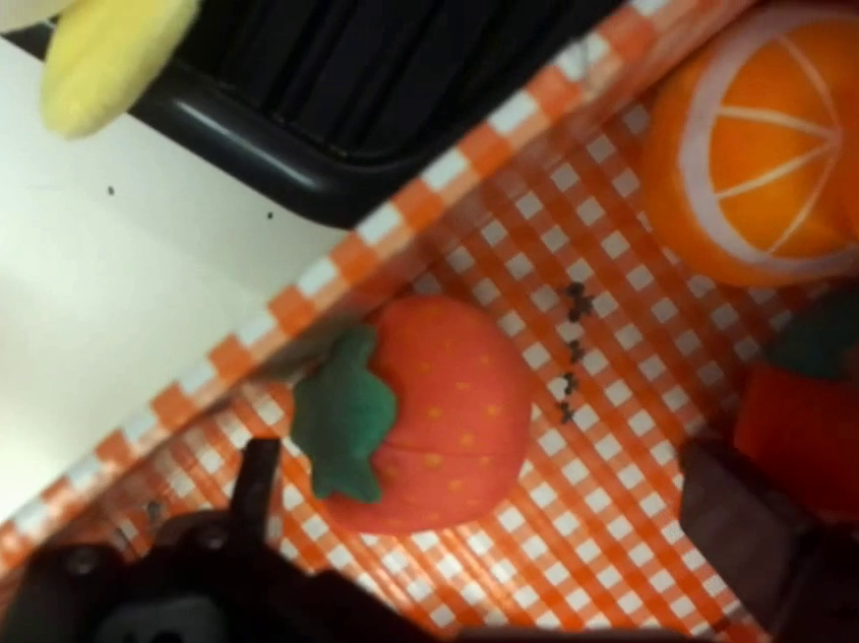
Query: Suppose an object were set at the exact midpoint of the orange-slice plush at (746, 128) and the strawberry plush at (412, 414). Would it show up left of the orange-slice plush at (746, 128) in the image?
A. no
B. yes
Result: B.
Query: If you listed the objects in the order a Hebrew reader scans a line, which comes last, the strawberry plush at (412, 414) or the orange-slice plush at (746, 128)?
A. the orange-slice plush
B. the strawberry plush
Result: B.
